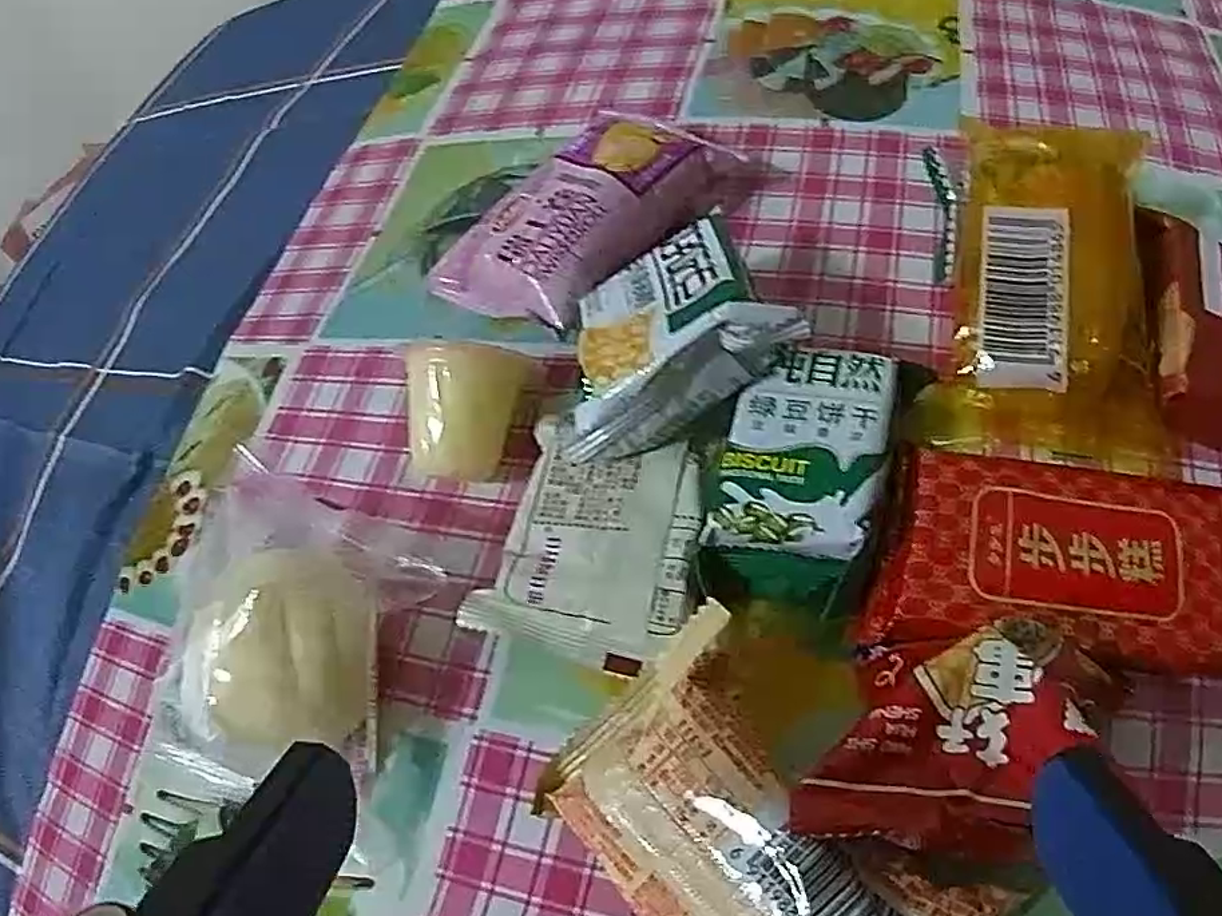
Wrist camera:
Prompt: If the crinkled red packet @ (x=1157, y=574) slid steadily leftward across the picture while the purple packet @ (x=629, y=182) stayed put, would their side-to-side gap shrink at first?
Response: yes

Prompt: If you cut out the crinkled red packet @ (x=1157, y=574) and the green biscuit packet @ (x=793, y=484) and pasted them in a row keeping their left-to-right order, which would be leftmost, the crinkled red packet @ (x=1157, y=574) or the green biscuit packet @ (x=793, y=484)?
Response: the green biscuit packet

